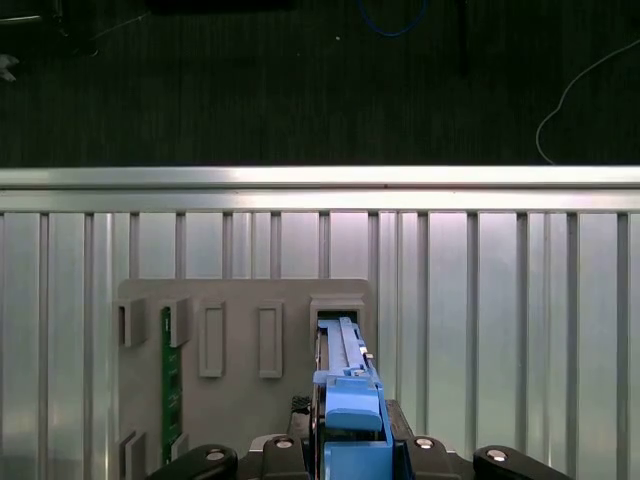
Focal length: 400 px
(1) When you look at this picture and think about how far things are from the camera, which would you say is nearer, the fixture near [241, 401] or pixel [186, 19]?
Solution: the fixture near [241, 401]
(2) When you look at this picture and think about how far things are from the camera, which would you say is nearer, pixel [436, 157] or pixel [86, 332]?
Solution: pixel [86, 332]
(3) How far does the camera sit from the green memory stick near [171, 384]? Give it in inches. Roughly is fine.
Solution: about 12 inches
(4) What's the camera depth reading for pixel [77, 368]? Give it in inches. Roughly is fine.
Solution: about 13 inches
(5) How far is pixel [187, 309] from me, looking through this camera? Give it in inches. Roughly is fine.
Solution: about 12 inches
